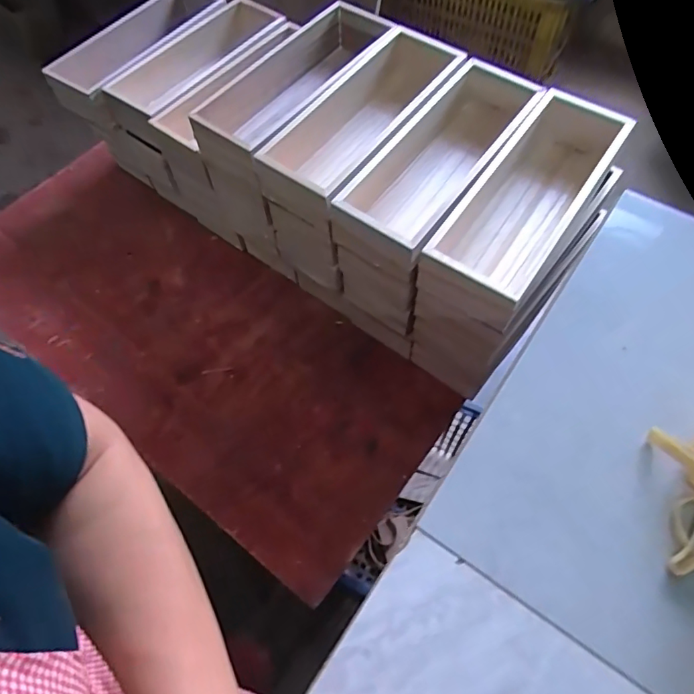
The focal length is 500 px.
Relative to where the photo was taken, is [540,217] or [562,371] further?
[540,217]

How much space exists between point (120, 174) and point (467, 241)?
0.625 metres

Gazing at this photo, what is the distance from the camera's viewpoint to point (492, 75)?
2.054ft

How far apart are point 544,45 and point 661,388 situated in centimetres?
135.7

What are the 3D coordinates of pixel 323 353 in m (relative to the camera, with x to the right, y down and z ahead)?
(-0.032, 0.009, 0.701)

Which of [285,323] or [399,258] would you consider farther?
[285,323]

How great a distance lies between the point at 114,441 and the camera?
31.7 cm

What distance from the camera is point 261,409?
673 millimetres

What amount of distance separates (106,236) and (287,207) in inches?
16.48

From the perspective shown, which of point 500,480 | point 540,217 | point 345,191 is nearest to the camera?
point 500,480

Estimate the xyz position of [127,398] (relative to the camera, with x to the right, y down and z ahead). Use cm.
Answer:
(-29.5, 7.0, 67.4)

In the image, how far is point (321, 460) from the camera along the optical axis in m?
0.640

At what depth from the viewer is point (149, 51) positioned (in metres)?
0.745

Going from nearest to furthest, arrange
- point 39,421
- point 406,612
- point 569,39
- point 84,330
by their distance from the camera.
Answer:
point 39,421 → point 406,612 → point 84,330 → point 569,39

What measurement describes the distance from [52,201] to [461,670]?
0.969 meters

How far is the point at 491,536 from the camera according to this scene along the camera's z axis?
0.367 metres

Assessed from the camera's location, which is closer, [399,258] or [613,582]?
[613,582]

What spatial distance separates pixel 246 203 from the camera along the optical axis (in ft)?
2.125

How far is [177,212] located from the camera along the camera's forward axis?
83.3 centimetres

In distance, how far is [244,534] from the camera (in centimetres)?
59.6

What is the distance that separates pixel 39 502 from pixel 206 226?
25.07 inches

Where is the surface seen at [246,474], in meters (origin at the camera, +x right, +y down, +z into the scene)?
(-0.127, 0.161, 0.634)

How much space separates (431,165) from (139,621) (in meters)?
0.539
